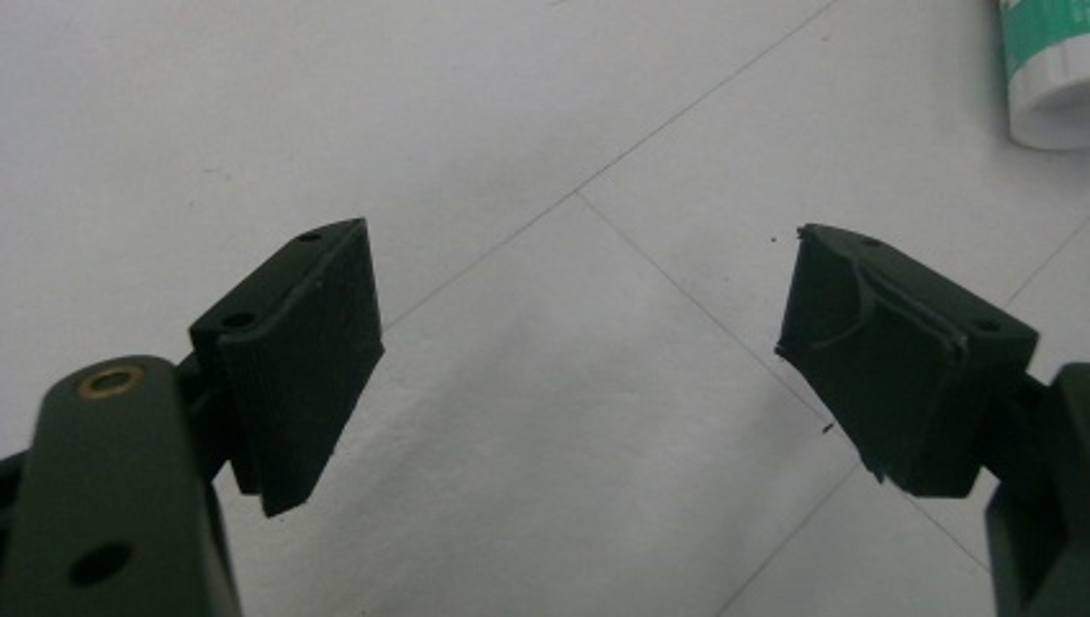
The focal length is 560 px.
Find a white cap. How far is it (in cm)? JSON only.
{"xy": [1050, 83], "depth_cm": 13.2}
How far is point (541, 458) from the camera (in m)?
0.119
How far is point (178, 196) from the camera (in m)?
0.152
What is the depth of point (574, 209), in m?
0.145
